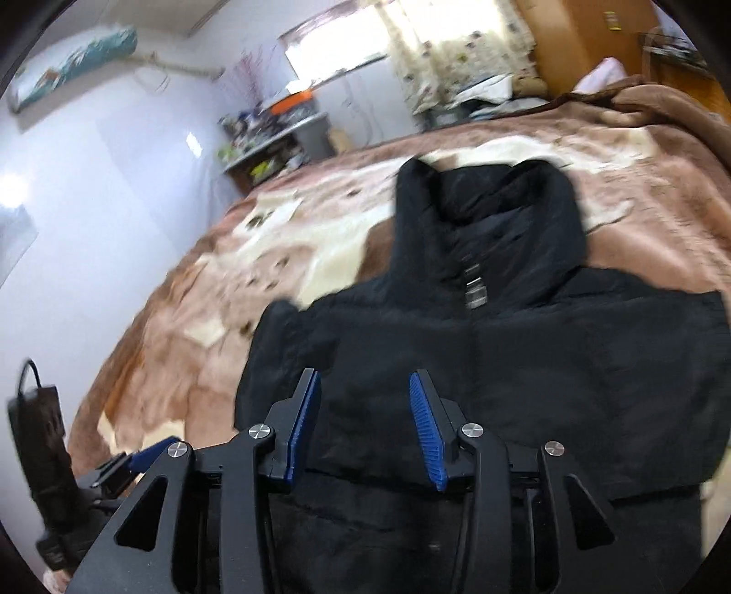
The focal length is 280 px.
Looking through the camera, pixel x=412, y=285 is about 314mm away.
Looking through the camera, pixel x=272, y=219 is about 848mm away.
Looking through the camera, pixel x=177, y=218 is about 1423mm away.
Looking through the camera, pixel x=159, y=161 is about 1237mm away.
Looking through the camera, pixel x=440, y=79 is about 1227mm away.
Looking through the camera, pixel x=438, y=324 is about 244mm away.
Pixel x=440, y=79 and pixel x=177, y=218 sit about 1825mm from each other.
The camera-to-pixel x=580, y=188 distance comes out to 355mm.
